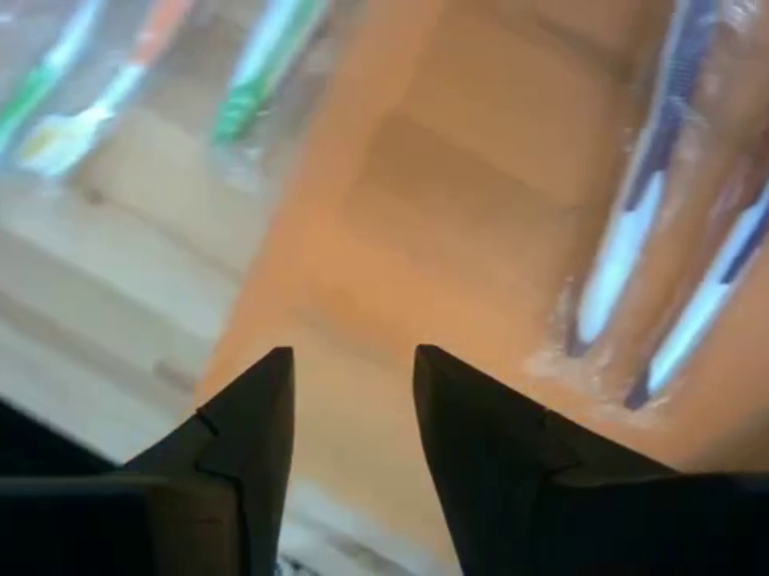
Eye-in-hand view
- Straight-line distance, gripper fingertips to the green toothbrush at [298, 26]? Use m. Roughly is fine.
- Roughly 0.11 meters.
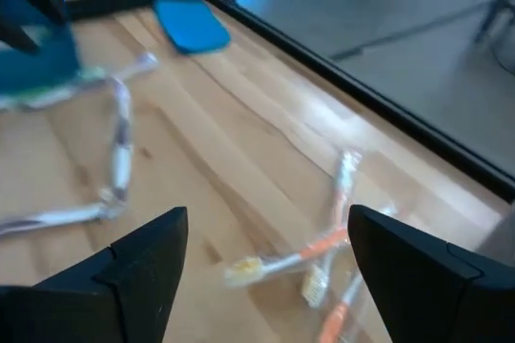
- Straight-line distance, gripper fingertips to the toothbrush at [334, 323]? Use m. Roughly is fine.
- Roughly 0.16 meters.
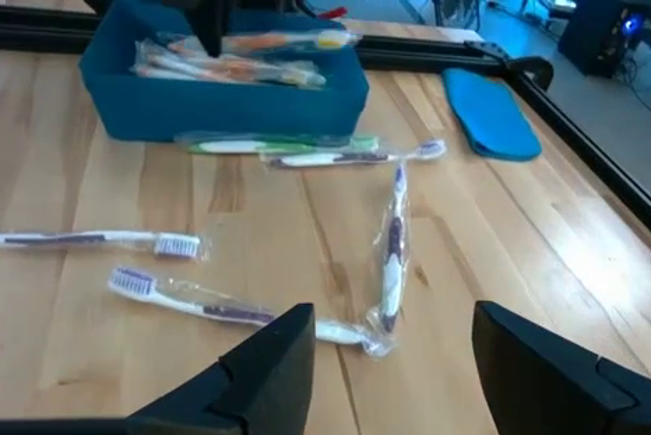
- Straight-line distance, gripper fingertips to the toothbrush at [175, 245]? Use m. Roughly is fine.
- Roughly 0.27 meters.
